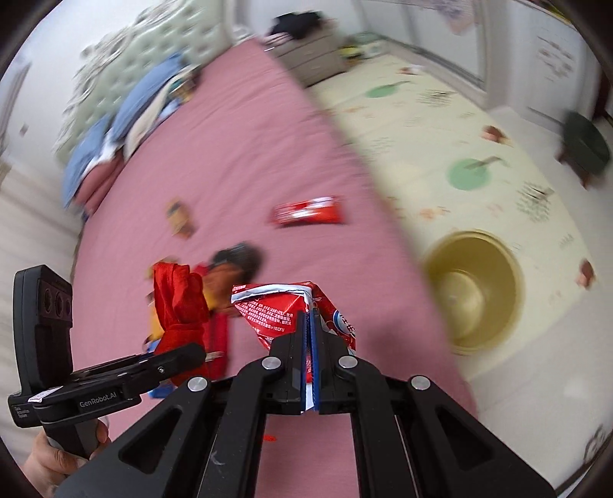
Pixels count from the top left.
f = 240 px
Prompt: Which is closest to the camera between the spot at x=406, y=308 and the spot at x=112, y=245?
Response: spot at x=406, y=308

Prompt: how far past the spot at x=451, y=294 is the spot at x=426, y=111, depth-wise
Answer in millimetres. Roughly is fine.
Response: 260

Prompt: what depth is the spot at x=211, y=71 at
Answer in millimetres. Roughly is fine.
Response: 994

Prompt: Has the spot at x=462, y=149 got more than 2000 mm of space between it and the camera?
Response: nope

